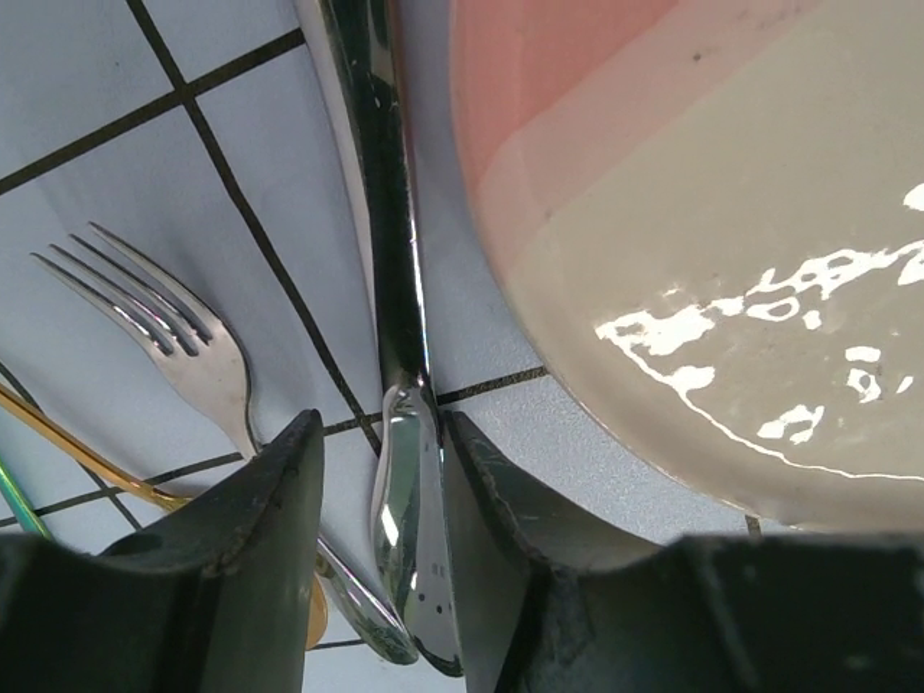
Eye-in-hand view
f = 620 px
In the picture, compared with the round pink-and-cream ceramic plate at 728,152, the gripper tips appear lower.
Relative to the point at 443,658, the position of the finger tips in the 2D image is higher.
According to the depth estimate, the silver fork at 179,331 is 5.7 inches from the camera.
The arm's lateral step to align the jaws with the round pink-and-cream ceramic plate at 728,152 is 2.3 inches to the right.
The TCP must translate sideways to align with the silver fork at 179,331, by 1.9 inches to the left.
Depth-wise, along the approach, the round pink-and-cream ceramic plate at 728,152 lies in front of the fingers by 0.4 inches.
